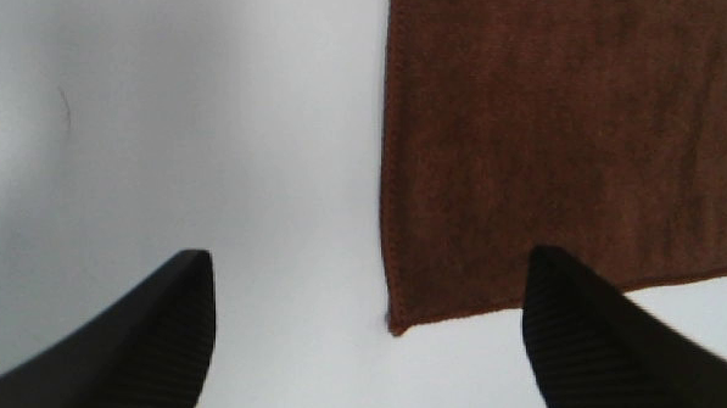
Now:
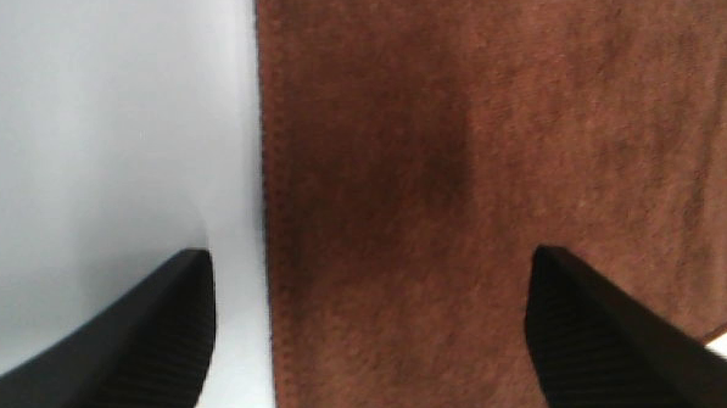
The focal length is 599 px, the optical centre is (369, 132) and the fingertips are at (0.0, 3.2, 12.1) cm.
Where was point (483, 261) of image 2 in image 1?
[526, 156]
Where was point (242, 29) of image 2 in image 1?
out of view
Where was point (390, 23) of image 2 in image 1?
out of view
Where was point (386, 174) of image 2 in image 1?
[464, 74]
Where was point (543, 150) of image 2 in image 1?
[572, 85]
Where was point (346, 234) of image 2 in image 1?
[435, 107]
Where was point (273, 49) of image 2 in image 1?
out of view
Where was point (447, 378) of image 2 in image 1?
[496, 237]
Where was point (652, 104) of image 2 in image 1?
[653, 71]
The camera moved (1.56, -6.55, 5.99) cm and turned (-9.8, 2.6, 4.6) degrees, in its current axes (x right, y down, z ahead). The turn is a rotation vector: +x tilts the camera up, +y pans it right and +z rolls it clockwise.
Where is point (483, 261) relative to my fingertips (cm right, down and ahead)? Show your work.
Same point in image 1: (526, 156)
Lens distortion: small
Without the rotation = (526, 156) rotated by (9.8, -2.6, -4.6) degrees = (496, 42)
Parallax in y = 42 - 261 = -219 px
Pixels from centre = 42 - 132 = -90 px
Depth = (focal length * move down - pixels from centre * move ahead) / parallax = (599 * (-6.55) - (-90) * 5.99) / (-219) = (-3923.45 - (-539.1)) / (-219) = -3384.35 / (-219) = 15.5 cm
Right of the camera = (x - centre x) * depth / focal length = (483 - 369) * 15.5 / 599 = 2.9 cm
Down from the camera = (y - centre y) * depth / focal length = (261 - 132) * 15.5 / 599 = 3.3 cm
From the fingertips = (right, down, depth) - fingertips = (2.9, 3.3, 15.5) - (0.0, 3.2, 12.1) = (2.9, 0.1, 3.4) cm
If I closed now, would that point be between the fingertips? no
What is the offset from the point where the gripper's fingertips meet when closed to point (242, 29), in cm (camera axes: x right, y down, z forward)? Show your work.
Same point in image 1: out of view, so can't triangulate
Estimated depth: about 11.6 cm
Right of the camera = (x - centre x) * depth / focal length = (242 - 369) * 11.6 / 599 = -2.5 cm
Down from the camera = (y - centre y) * depth / focal length = (29 - 132) * 11.6 / 599 = -2.0 cm
From the fingertips = (right, down, depth) - fingertips = (-2.5, -2.0, 11.6) - (0.0, 3.2, 12.1) = (-2.5, -5.2, -0.5) cm
If I closed now, would that point be between the fingertips? no
